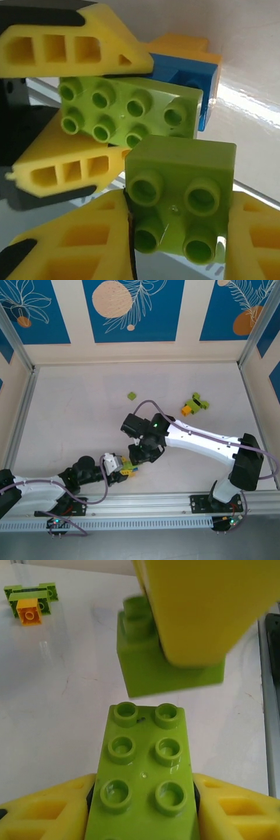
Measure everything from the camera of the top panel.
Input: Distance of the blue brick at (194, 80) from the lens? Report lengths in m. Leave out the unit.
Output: 0.134
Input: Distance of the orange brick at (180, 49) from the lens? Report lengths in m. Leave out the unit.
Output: 0.171
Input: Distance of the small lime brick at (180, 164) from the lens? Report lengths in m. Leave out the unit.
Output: 0.079
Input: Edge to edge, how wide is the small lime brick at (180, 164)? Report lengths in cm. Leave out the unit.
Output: 2.9
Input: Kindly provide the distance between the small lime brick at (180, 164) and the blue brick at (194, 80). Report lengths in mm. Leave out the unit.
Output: 63
